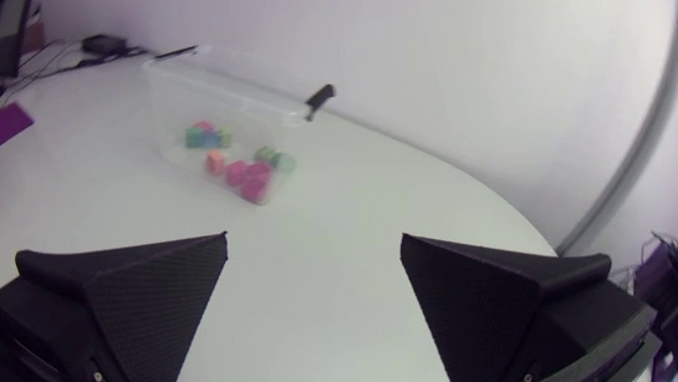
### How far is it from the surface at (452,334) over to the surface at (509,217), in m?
Around 0.701 meters.

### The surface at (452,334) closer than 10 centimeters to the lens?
Yes.

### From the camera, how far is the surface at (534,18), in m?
Around 0.478 meters.

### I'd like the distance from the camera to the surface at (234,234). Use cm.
Around 38.0 centimeters.

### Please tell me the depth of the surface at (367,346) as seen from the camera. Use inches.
Around 12.2 inches.

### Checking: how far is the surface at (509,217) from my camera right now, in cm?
Around 63.8 centimeters.

